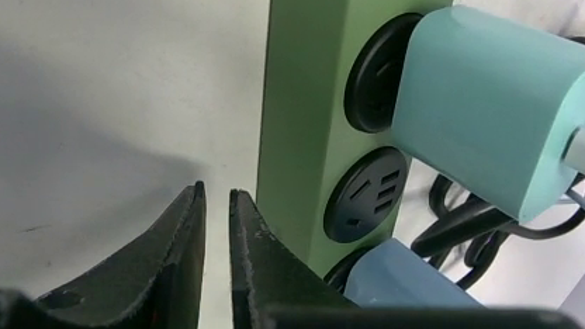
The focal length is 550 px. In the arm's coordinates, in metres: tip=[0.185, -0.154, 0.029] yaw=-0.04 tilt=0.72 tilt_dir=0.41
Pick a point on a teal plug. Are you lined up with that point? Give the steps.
Teal plug: pixel (498, 92)
Spot straight below the gripper: (171, 159)
Offset right in the picture: about 0.052 m
Offset up in the picture: about 0.035 m
Picture right, in the arm's axes = (cos(yaw), sin(yaw)) = (cos(-0.04), sin(-0.04)) = (0.999, -0.040)
Picture up, in the arm's axes = (-sin(yaw), cos(yaw)) = (0.040, 0.999)
Move = offset right * picture right + offset up * picture up = 0.052 * (0.999, -0.040) + 0.035 * (0.040, 0.999) = (0.053, 0.033) m
Target = tip + move = (0.185, -0.154) + (0.053, 0.033) = (0.238, -0.121) m
Distance to move = sqrt(0.053^2 + 0.033^2) = 0.062 m
Lined up (within 0.02 m)? 0.062 >= 0.02, so no
